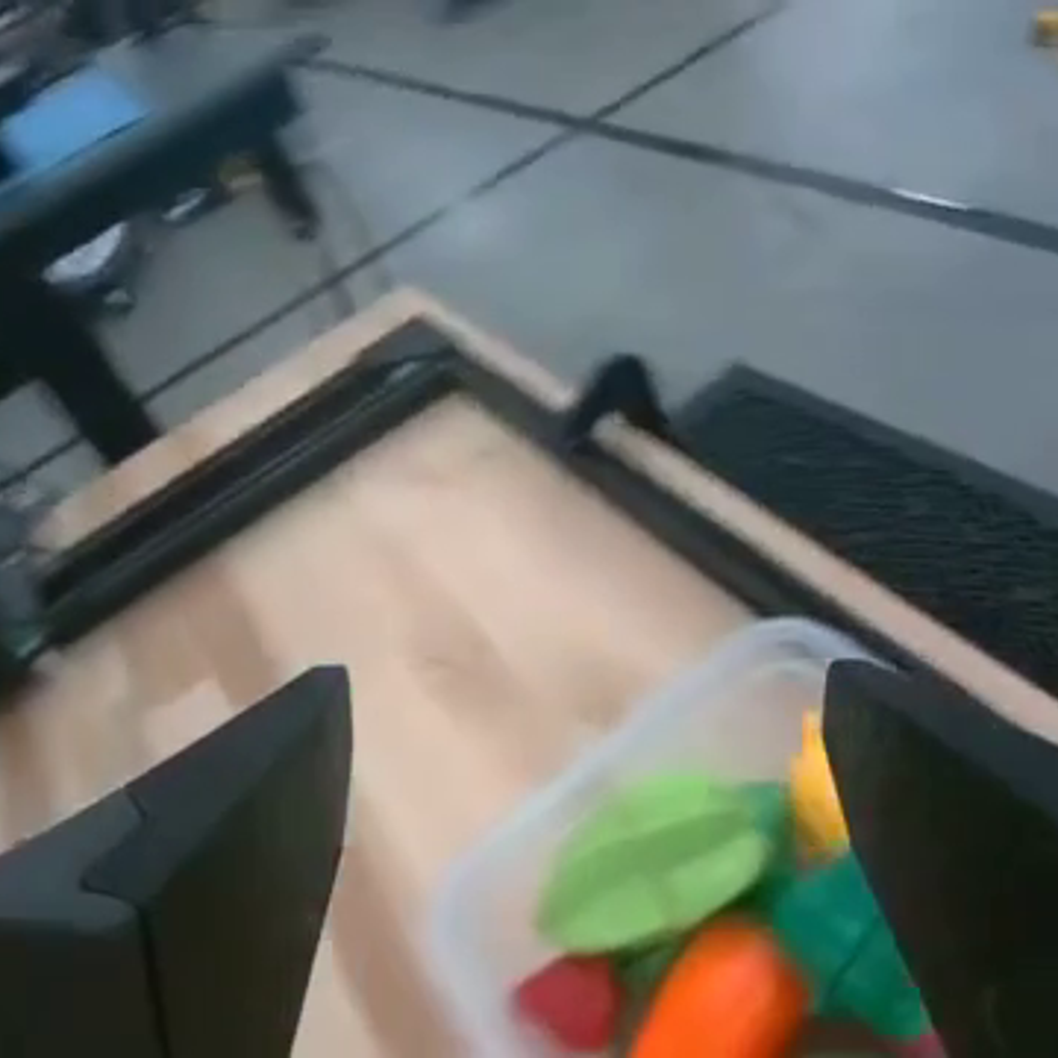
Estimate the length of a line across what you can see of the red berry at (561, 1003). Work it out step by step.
Real span ≈ 3.3 cm
Edge pixels: (515, 1003), (621, 1003)
Apparent span = 621 - 515 = 106 px
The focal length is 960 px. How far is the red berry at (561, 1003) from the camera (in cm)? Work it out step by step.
Depth = focal length × real span / apparent span = 960 × 3.3 / 106 = 29.9 cm
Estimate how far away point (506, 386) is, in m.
0.601
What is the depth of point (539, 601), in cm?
47.9
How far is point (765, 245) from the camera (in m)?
2.292
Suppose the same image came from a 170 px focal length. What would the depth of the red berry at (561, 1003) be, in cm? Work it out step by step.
Depth = focal length × real span / apparent span = 170 × 3.3 / 106 = 5.3 cm
